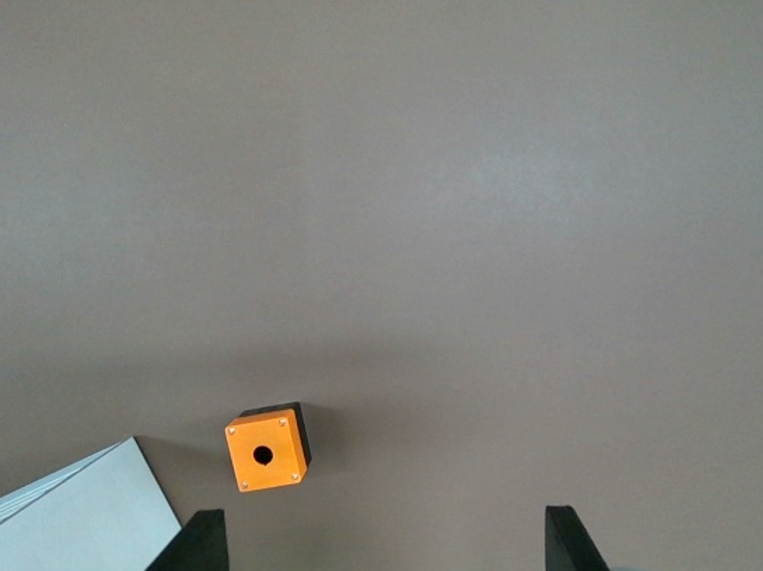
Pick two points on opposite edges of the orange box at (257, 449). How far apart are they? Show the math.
Actual span ≈ 8.5 cm
Edge pixels: (229, 455), (306, 440)
Span in pixels = √((306 − 229)² + (455 − 440)²) = 78 px
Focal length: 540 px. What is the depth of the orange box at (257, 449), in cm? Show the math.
Depth = focal length × actual span ÷ span in pixels = 540 × 8.5 ÷ 78 = 58.8 cm
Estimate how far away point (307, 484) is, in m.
0.671
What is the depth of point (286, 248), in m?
0.631
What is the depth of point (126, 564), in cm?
54.8
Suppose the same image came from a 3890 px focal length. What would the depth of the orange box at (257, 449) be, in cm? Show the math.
Depth = focal length × actual span ÷ span in pixels = 3890 × 8.5 ÷ 78 = 423.9 cm
